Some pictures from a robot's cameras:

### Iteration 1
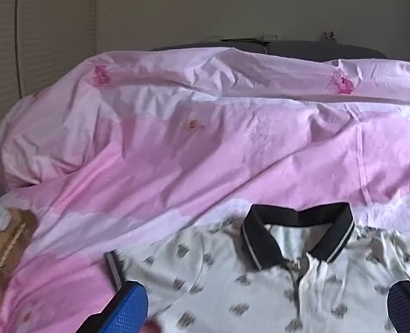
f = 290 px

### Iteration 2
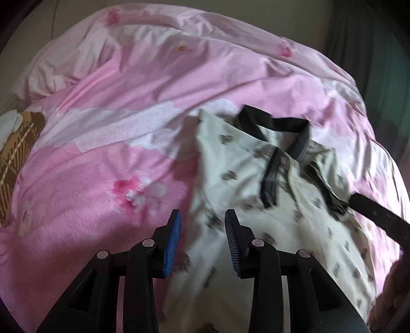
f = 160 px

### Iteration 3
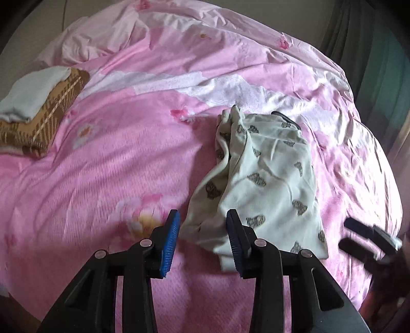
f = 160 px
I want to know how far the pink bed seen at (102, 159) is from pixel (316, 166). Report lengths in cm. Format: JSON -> {"result_cm": 36.5}
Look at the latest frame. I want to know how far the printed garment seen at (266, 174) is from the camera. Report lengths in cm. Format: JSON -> {"result_cm": 17.1}
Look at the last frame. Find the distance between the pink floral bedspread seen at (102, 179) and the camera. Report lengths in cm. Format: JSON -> {"result_cm": 15.2}
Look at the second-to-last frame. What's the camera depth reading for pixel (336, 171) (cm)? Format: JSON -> {"result_cm": 23.6}
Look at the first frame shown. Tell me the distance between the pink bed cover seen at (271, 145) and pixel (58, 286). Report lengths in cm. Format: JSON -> {"result_cm": 46.0}
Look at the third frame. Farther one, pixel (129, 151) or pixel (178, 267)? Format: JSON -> {"result": "pixel (129, 151)"}
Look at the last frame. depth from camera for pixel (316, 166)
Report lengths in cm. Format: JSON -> {"result_cm": 25.9}
